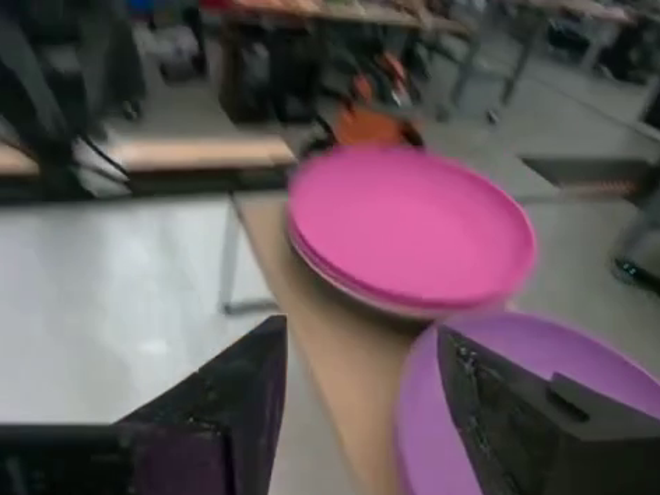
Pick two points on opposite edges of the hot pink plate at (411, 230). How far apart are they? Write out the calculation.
Real span ≈ 18.7 cm
Edge pixels: (290, 228), (532, 228)
Span in pixels = 532 - 290 = 242 px
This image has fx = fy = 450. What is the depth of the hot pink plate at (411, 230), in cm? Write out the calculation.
Depth = focal length · real span / span in pixels = 450 · 18.7 / 242 = 34.8 cm
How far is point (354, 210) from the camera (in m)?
0.36
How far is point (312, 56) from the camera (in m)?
2.71
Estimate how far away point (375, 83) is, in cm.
227.2
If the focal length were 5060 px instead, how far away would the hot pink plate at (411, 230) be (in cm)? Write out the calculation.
Depth = focal length · real span / span in pixels = 5060 · 18.7 / 242 = 391.0 cm
